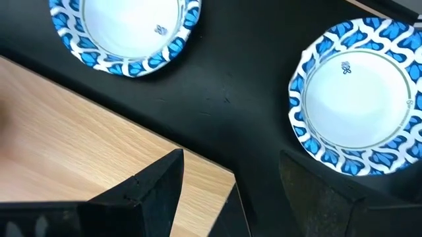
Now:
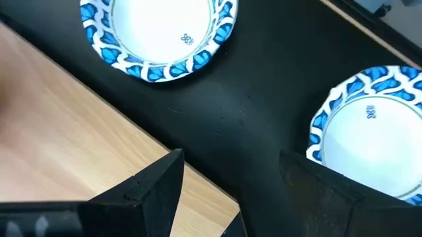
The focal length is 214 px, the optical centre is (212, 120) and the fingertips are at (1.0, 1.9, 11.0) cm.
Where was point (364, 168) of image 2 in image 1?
[346, 121]
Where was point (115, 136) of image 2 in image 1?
[110, 133]
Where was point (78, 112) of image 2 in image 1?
[71, 118]
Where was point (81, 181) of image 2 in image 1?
[88, 179]
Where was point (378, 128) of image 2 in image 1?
[355, 82]
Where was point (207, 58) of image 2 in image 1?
[181, 44]
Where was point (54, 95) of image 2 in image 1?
[46, 105]
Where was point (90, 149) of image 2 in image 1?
[89, 148]
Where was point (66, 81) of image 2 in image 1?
[54, 91]
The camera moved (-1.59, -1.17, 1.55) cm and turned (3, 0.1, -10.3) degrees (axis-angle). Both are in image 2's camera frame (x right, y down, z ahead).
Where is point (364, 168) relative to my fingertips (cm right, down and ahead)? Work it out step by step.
Same point in image 1: (346, 121)
Lens distortion: small
Without the rotation = (346, 121) rotated by (-3, -0.1, 10.3) degrees = (343, 156)
Disparity in x = 343 - 364 = -21 px
Pixels from centre = 343 - 212 = 131 px
Depth = (focal length · move right - pixels from centre · move ahead) / disparity = (214 · (-1.59) - 131 · 1.55) / (-21) = (-340.26 - 203.05) / (-21) = -543.31 / (-21) = 25.9 cm
Right of the camera = (x - centre x) · depth / focal length = (364 - 212) · 25.9 / 214 = 18.4 cm
Down from the camera = (y - centre y) · depth / focal length = (168 - 120) · 25.9 / 214 = 5.8 cm
From the fingertips = (right, down, depth) - fingertips = (18.4, 5.8, 25.9) - (1.0, 1.9, 11.0) = (17.4, 3.9, 14.9) cm
Between the fingers? no
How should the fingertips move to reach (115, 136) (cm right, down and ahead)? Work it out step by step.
Same point in image 1: (110, 133)
Lens distortion: small, but there's too little parallax to triangulate reliably
Estimated depth ≈ 23.8 cm
Right of the camera = (x - centre x) · depth / focal length = (115 - 212) · 23.8 / 214 = -10.8 cm
Down from the camera = (y - centre y) · depth / focal length = (136 - 120) · 23.8 / 214 = 1.8 cm
From the fingertips = (right, down, depth) - fingertips = (-10.8, 1.8, 23.8) - (1.0, 1.9, 11.0) = (-11.8, -0.1, 12.8) cm
Between the fingers? no
